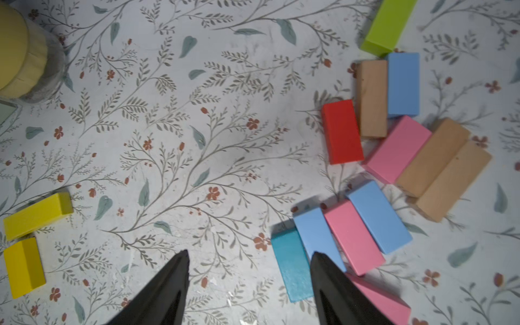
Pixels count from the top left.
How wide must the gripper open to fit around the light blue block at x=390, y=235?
1.1 inches
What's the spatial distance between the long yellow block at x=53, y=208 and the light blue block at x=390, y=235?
15.3 inches
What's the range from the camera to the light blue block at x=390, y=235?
6.8 inches
